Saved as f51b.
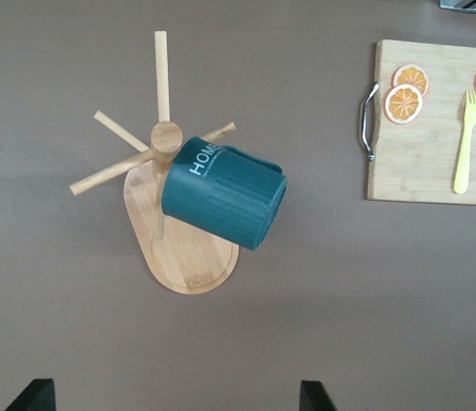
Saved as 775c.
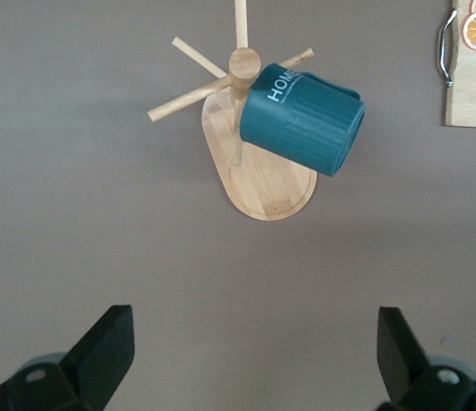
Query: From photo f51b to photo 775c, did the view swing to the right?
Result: no
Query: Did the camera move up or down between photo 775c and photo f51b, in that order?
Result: up
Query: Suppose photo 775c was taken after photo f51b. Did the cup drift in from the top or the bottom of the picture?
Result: the bottom
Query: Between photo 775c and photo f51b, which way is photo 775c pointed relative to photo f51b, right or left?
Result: left
